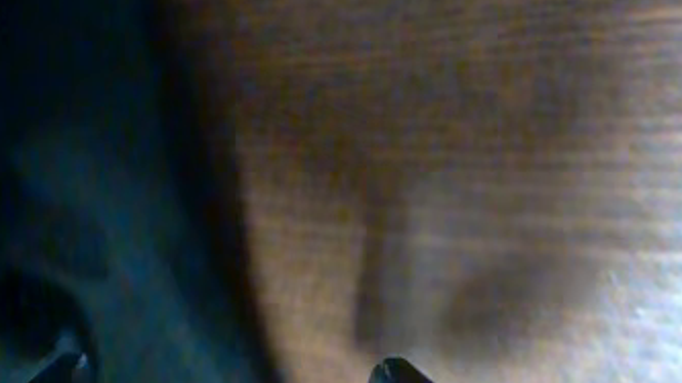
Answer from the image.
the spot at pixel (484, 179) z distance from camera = 8.7 centimetres
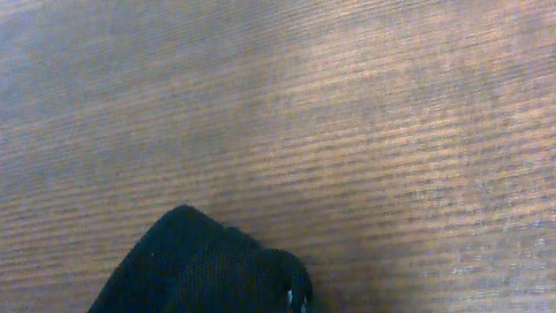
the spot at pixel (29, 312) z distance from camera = 12.3 centimetres
